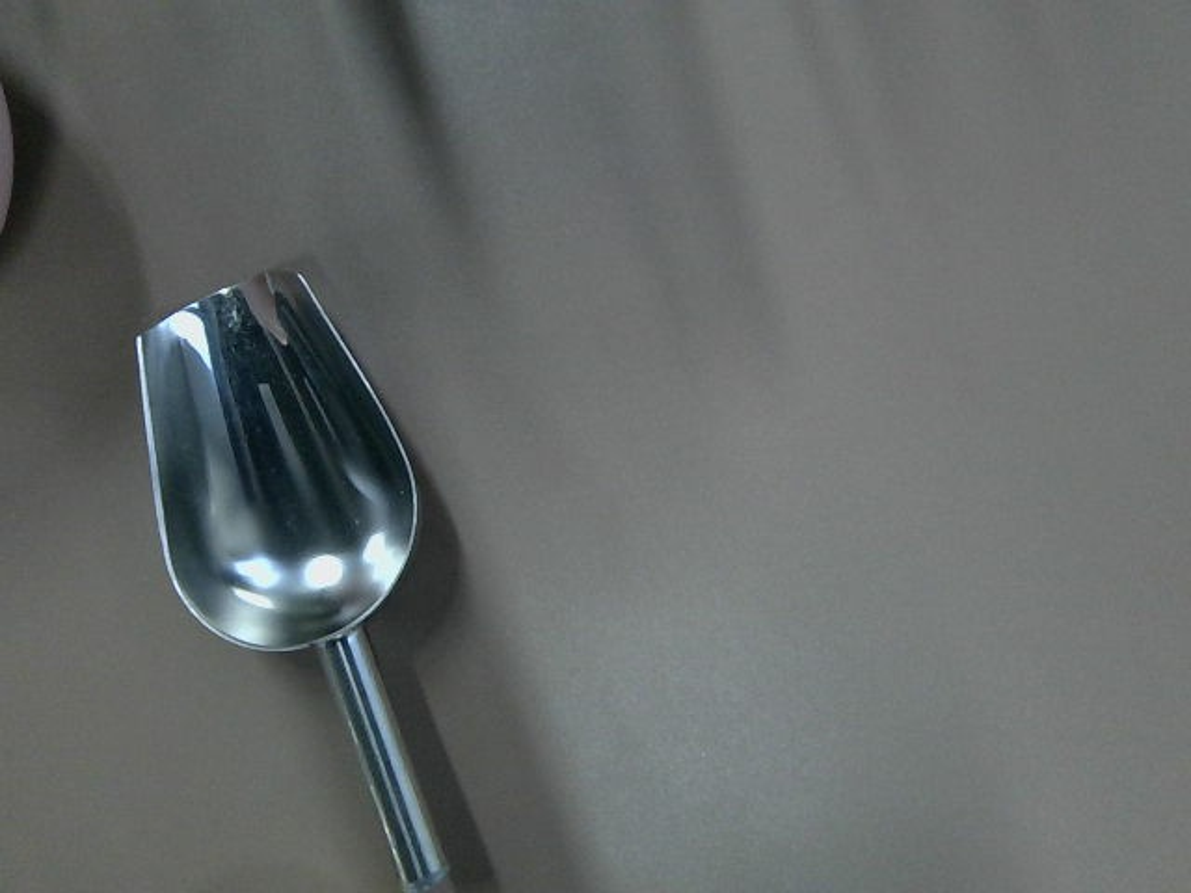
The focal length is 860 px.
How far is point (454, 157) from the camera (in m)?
0.347
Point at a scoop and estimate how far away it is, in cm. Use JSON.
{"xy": [283, 479], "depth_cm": 32.6}
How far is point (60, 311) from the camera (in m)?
0.353
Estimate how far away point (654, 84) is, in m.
0.345
